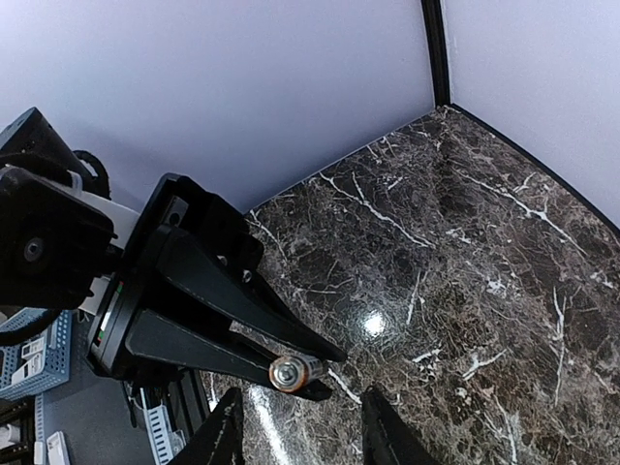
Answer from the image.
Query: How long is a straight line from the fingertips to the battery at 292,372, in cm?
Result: It measures 1.4 centimeters.
